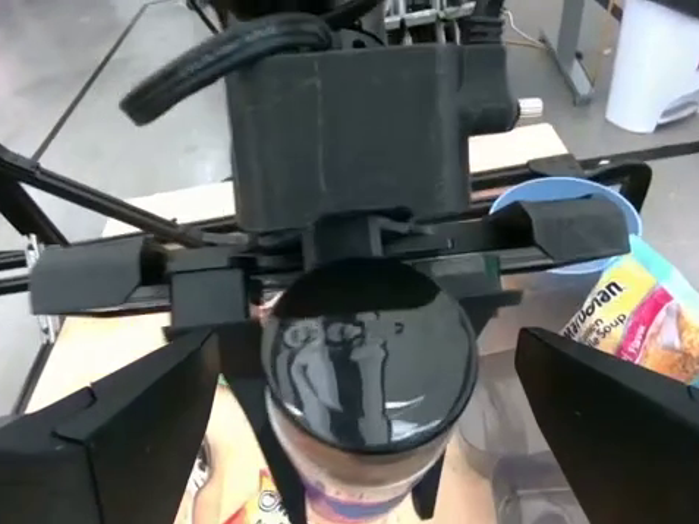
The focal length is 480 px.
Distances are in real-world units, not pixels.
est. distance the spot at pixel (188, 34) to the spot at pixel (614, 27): 2735mm
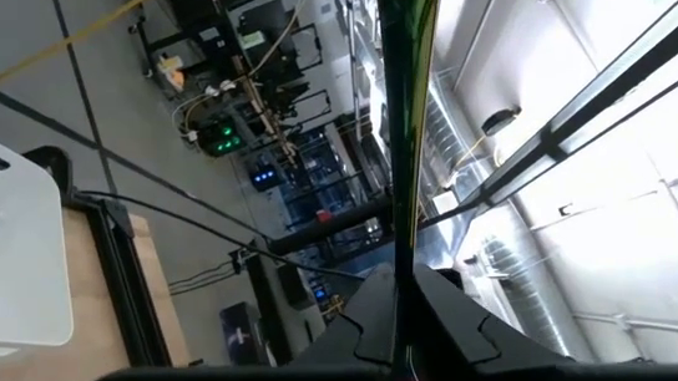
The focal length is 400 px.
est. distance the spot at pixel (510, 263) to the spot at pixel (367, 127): 2391mm
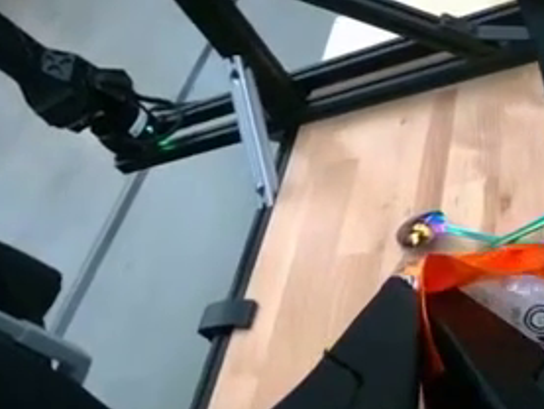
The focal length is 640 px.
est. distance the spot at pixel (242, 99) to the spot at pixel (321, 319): 245mm
